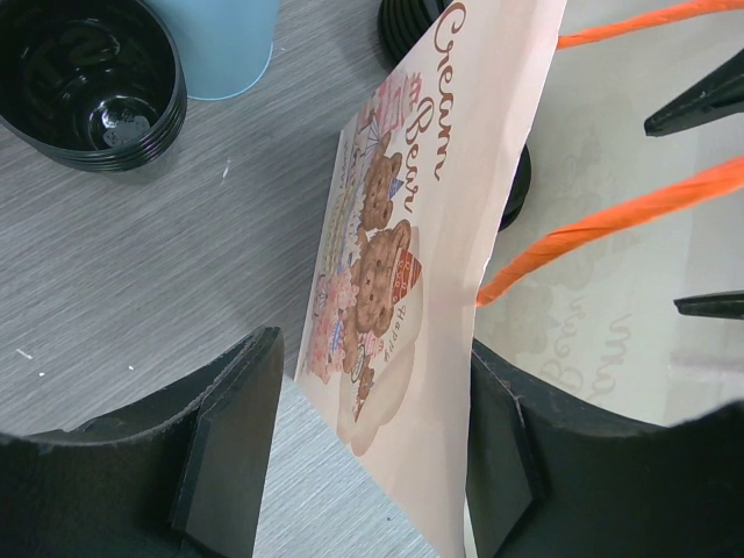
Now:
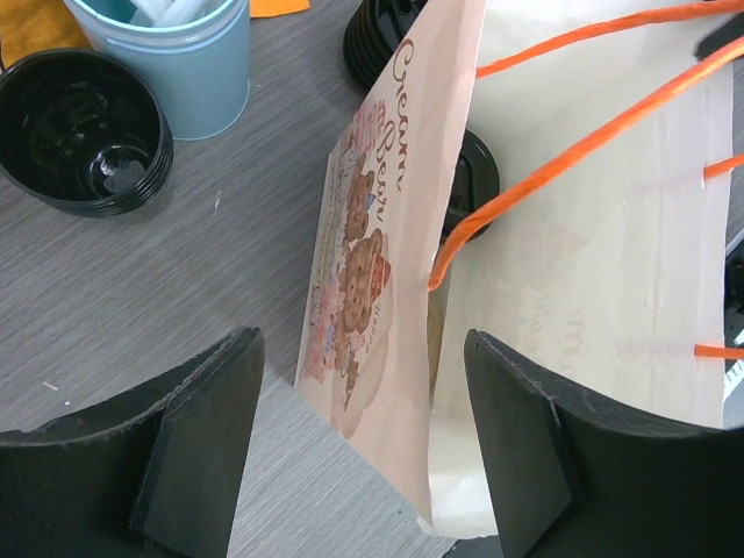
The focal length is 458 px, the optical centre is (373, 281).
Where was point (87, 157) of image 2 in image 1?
[88, 104]
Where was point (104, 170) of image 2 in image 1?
[105, 121]
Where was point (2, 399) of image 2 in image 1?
out of view
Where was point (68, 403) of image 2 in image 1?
[42, 375]
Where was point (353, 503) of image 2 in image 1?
[341, 506]
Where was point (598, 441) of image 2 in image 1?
on the gripper
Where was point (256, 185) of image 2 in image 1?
[270, 157]
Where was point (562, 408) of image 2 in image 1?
on the gripper
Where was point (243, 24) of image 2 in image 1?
out of view
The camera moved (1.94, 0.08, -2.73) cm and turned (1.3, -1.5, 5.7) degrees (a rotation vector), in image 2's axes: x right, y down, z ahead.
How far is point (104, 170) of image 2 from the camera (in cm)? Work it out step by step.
In image 1: (105, 121)
Lens distortion: small
Without the rotation = (105, 121) rotated by (-1.3, 1.5, -5.7) degrees = (109, 161)
Shift in y = 161 - 170 = -9 px, too small to triangulate
Estimated depth: about 33.3 cm
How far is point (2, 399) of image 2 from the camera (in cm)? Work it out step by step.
In image 1: out of view, so can't triangulate
Estimated depth: about 33.3 cm
